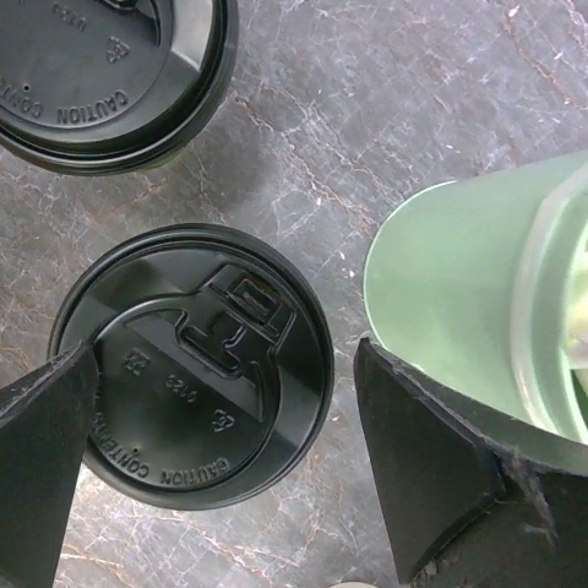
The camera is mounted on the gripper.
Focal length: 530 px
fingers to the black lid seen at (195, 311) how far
Around 0.6 in
